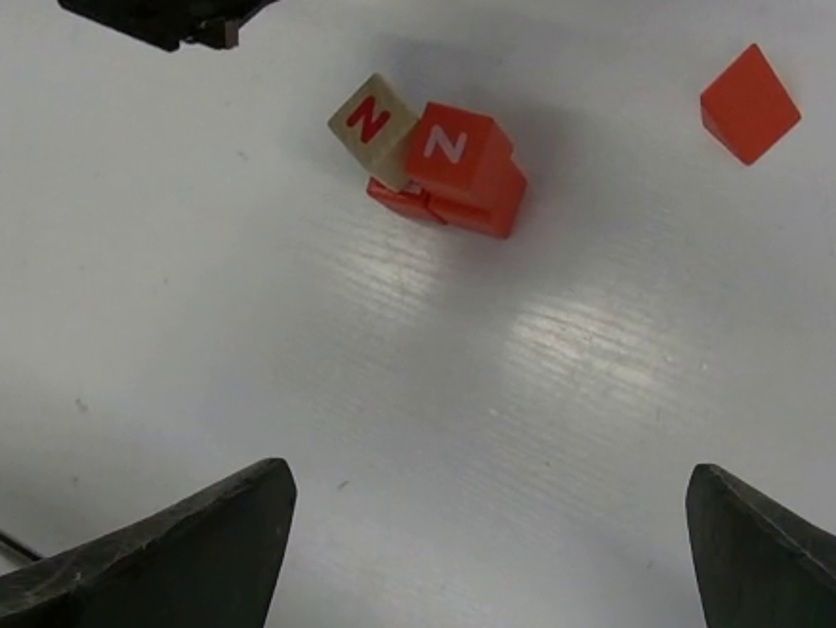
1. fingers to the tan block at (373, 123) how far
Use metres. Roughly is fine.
0.20 m
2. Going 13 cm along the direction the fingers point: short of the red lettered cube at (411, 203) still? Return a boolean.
true
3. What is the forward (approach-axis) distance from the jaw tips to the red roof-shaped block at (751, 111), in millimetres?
196 mm
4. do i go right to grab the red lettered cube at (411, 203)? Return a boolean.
false
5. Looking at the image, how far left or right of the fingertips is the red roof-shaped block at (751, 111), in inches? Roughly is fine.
4 in to the right
